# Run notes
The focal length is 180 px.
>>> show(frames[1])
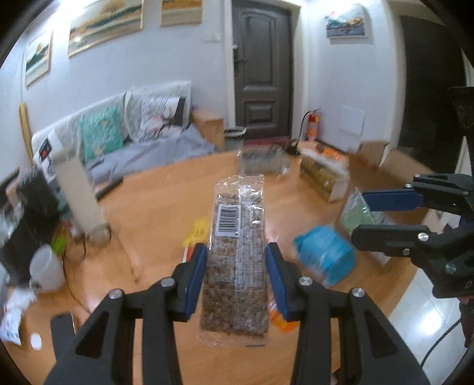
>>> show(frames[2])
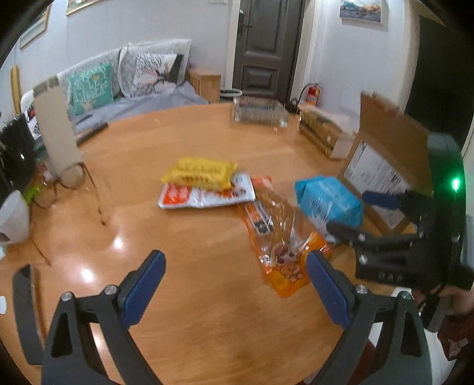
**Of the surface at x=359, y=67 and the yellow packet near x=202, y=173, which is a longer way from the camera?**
the surface at x=359, y=67

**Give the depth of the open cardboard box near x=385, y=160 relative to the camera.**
about 197mm

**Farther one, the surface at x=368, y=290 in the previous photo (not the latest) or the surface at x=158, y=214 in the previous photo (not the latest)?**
the surface at x=158, y=214 in the previous photo (not the latest)

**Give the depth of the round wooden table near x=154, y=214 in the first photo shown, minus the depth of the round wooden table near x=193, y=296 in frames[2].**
243mm

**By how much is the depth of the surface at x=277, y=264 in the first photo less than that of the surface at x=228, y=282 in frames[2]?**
81mm

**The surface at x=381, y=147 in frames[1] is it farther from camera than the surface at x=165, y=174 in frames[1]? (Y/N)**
N

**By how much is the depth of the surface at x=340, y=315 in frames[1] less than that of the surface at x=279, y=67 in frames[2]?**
1750mm

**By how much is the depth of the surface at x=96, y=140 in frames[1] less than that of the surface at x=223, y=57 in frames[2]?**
253mm

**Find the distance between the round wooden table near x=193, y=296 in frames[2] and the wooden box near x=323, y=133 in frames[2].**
about 415mm

